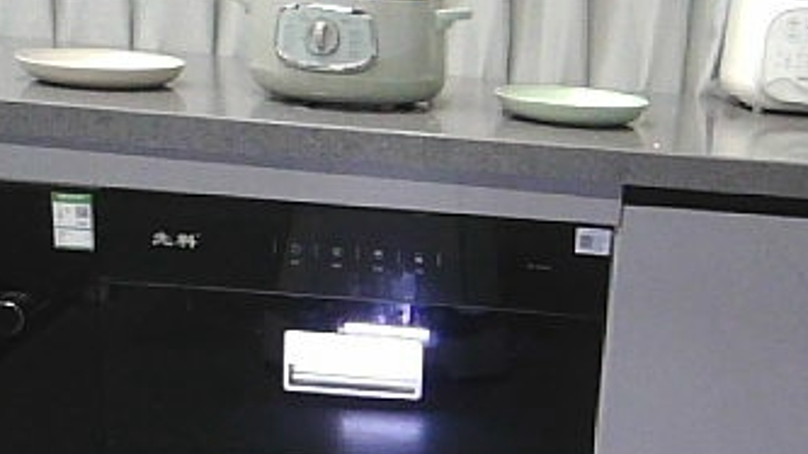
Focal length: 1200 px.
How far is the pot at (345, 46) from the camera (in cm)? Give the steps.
Physical span ≈ 23.5 cm
Edge pixels: (246, 37), (442, 55)
Span in the image = √((442 − 246)² + (55 − 37)²) = 197 px
Depth = focal length × physical span ÷ span in the image = 1200 × 23.5 ÷ 197 = 143.1 cm
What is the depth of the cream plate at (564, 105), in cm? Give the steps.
Physical span ≈ 17.8 cm
Edge pixels: (503, 105), (646, 105)
Span in the image = 646 − 503 = 143 px
Depth = focal length × physical span ÷ span in the image = 1200 × 17.8 ÷ 143 = 149.4 cm
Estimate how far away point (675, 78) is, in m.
1.935
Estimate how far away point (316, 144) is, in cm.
133.0
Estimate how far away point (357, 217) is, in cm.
136.9
